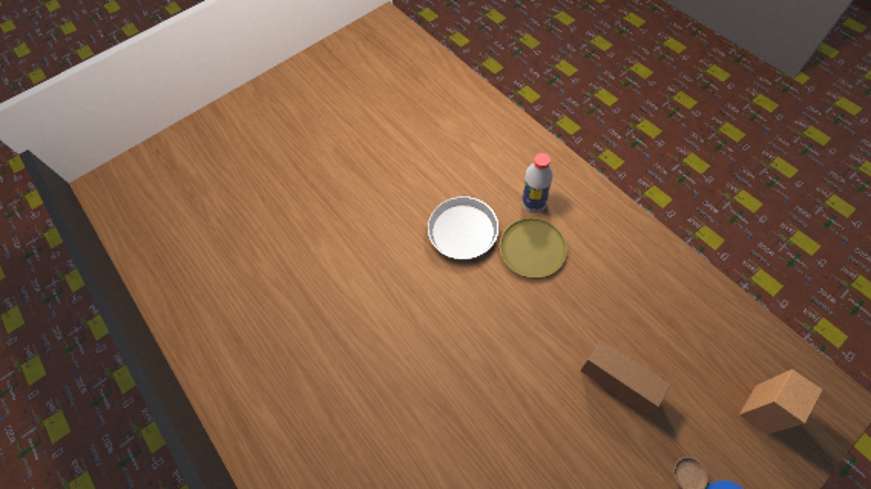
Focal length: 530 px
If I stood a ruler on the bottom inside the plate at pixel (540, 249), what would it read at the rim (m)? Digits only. 0.009
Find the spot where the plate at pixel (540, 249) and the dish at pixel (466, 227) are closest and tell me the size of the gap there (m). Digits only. 0.010
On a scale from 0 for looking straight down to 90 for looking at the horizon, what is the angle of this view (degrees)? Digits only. 27
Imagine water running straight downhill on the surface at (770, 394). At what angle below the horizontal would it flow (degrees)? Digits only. 89
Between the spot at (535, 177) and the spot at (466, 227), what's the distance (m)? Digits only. 0.191
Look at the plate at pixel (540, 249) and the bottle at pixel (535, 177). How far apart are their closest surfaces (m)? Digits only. 0.018
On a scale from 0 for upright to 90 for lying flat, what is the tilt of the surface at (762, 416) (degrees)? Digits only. 0
